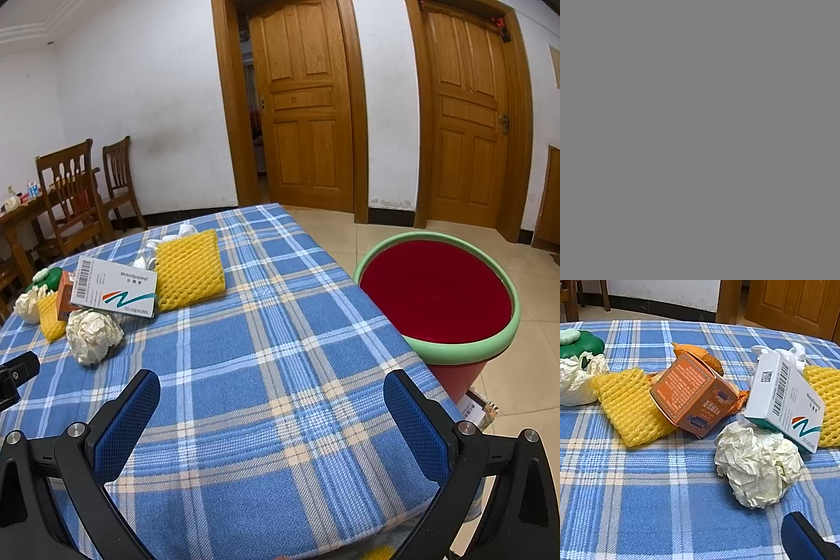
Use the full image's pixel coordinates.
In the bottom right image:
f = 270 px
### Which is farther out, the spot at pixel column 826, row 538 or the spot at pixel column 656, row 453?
The spot at pixel column 656, row 453 is farther.

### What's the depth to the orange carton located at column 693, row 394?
19.9 cm or so.

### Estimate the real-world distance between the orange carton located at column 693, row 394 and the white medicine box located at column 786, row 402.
Around 6.7 cm, point to point.

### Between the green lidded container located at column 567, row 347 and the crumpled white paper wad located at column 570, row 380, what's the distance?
roughly 9.8 cm

